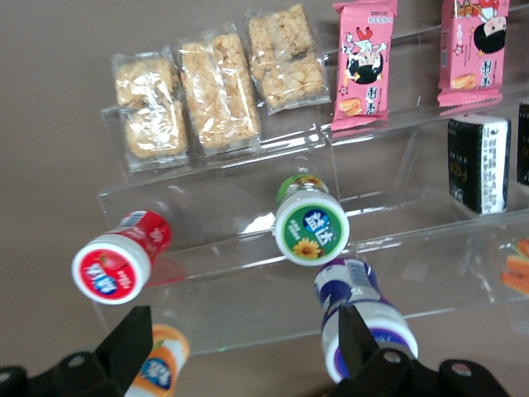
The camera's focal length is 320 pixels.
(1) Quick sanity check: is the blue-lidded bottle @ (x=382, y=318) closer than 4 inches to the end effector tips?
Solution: yes
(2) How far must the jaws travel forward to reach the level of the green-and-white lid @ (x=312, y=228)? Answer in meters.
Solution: About 0.080 meters.
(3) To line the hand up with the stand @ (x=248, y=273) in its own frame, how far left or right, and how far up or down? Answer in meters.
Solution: Shift 0.014 meters to the left and 0.057 meters down.
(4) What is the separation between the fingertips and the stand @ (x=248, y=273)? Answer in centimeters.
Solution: The stand @ (x=248, y=273) is 20.9 centimeters away.
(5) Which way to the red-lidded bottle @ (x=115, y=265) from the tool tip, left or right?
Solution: From what I can see, left.
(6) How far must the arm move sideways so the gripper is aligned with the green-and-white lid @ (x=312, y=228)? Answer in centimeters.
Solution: Approximately 4.1 centimeters to the right.
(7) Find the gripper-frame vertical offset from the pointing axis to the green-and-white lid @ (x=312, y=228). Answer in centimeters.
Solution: Move 2.2 centimeters up.
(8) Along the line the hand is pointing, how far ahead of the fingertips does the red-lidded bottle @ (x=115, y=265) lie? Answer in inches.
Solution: Close to 3.4 inches.
